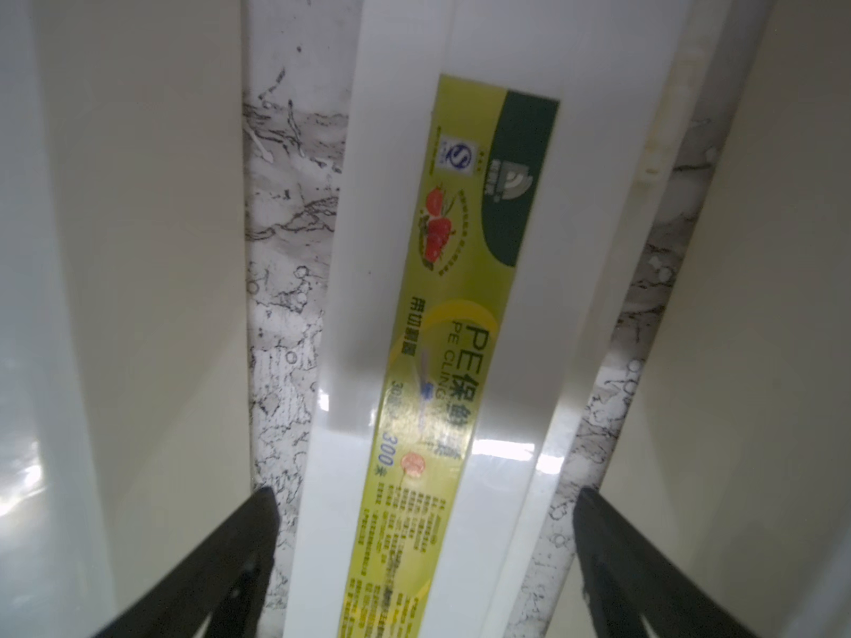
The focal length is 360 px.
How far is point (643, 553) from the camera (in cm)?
7.1
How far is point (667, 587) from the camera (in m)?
0.06
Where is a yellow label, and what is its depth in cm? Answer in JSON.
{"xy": [492, 125], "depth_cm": 8.6}
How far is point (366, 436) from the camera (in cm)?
10.9
